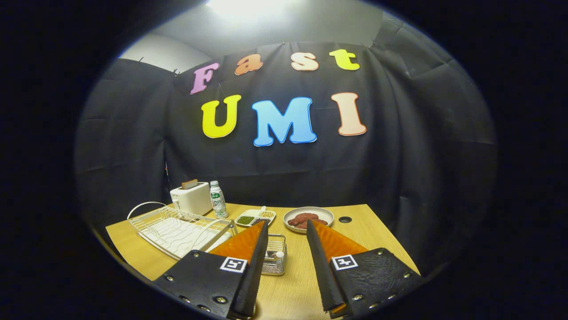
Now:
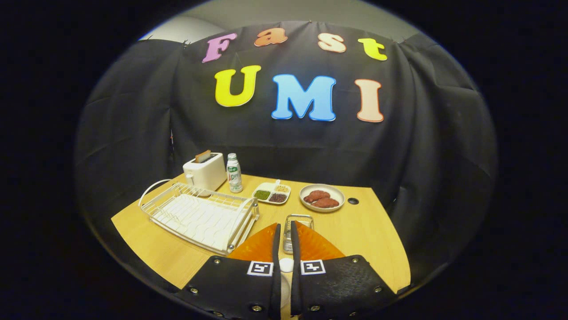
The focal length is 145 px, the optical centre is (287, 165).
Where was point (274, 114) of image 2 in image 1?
[256, 142]
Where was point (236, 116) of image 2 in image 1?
[222, 147]
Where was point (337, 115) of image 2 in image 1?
[318, 134]
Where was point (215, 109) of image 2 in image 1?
[203, 141]
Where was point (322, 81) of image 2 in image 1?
[299, 102]
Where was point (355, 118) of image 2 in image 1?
[336, 134]
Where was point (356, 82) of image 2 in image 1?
[333, 97]
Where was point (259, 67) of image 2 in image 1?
[239, 97]
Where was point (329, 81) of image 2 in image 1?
[306, 101]
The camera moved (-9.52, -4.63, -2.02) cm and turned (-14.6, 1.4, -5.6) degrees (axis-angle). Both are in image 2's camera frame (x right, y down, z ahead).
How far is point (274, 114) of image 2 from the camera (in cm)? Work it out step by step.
In image 1: (256, 142)
Lens distortion: too large to triangulate
Depth ~ 73.1 cm
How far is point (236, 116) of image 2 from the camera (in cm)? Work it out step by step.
In image 1: (222, 147)
Lens distortion: too large to triangulate
Depth ~ 75.0 cm
